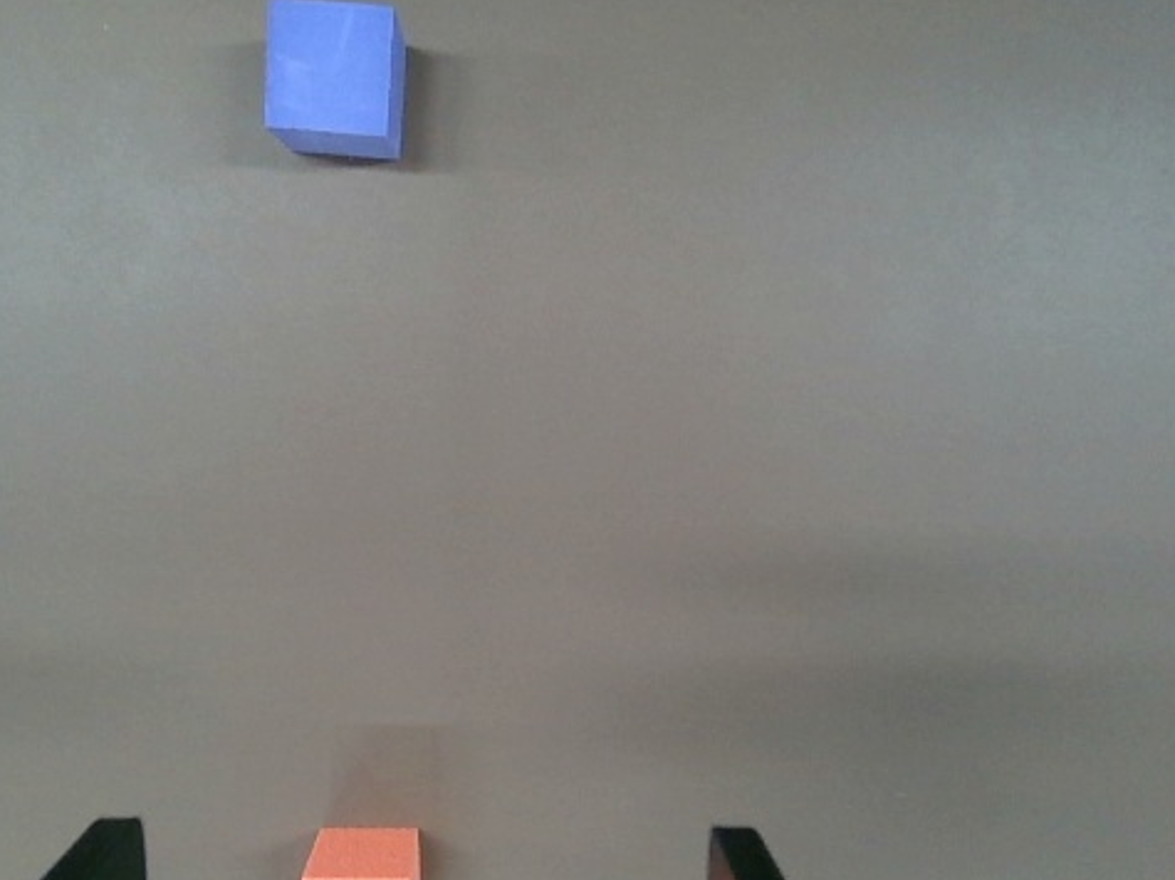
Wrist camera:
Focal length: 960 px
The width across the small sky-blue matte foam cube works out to 6.6 cm.
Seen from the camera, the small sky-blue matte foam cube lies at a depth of 45.7 cm.
